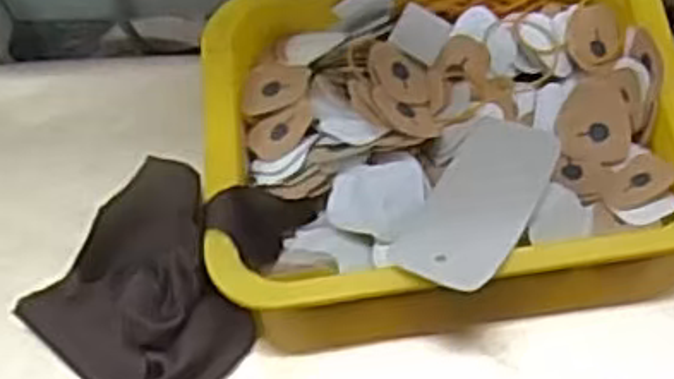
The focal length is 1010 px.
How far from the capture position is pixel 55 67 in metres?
0.640

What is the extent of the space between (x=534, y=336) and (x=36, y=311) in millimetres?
248

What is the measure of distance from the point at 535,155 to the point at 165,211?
199 millimetres

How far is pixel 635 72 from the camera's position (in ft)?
1.738

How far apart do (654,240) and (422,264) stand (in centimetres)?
11.7

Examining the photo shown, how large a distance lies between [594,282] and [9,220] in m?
0.313

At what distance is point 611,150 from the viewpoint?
0.531 m

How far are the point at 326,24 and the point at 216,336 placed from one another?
0.189 meters

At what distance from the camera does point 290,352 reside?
20.35 inches

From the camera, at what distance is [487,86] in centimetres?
54.0

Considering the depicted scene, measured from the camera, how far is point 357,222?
51.2 centimetres

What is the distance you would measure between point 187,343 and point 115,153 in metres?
0.137

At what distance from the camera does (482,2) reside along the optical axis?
22.44 inches

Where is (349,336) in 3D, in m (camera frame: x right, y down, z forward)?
(0.007, 0.074, 0.517)

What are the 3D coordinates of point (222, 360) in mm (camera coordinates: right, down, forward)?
(-55, 84, 513)

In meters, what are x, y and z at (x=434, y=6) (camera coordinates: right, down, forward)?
(0.056, -0.104, 0.569)

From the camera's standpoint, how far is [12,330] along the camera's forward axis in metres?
0.530

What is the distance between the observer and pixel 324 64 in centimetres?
55.3
